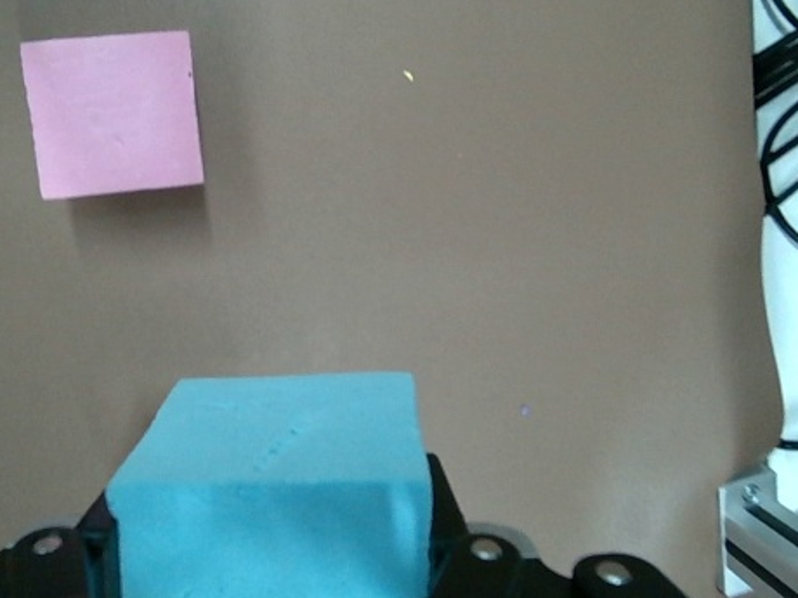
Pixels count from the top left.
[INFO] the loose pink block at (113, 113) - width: 6.1 centimeters
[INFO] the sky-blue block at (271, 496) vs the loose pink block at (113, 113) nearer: The sky-blue block
